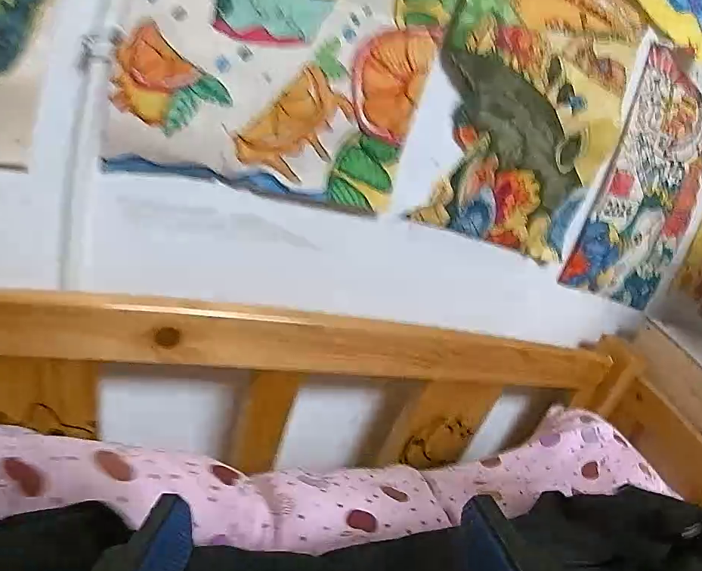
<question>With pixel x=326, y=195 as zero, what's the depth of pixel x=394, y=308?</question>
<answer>8 cm more distance.</answer>
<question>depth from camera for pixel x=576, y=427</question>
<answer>It's 40 cm away.</answer>
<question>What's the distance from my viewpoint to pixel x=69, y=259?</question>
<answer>Looks like 35 cm.</answer>
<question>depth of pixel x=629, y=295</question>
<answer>The depth is 65 cm.</answer>
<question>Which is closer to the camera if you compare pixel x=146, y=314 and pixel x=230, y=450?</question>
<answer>Pixel x=146, y=314 sits closer.</answer>
